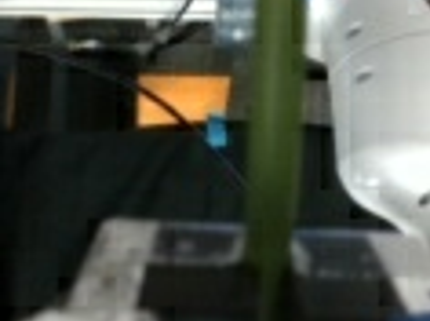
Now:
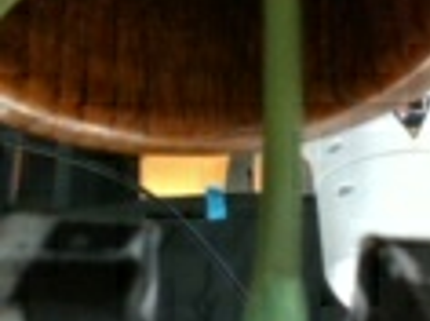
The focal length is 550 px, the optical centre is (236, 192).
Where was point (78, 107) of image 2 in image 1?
out of view
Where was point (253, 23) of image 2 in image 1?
out of view
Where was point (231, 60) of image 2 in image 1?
out of view
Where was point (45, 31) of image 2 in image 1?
out of view
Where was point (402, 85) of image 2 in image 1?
out of view
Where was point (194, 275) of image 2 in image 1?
[195, 202]
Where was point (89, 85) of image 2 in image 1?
out of view
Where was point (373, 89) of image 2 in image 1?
out of view
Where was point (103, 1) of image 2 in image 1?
out of view
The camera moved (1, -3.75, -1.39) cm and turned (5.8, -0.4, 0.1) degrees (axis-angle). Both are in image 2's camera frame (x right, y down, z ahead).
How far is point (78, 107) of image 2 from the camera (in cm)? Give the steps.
Same point in image 1: out of view, so can't triangulate
Depth ≈ 9.8 cm
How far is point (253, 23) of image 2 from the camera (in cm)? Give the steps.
Same point in image 1: out of view, so can't triangulate
Depth ≈ 11.1 cm
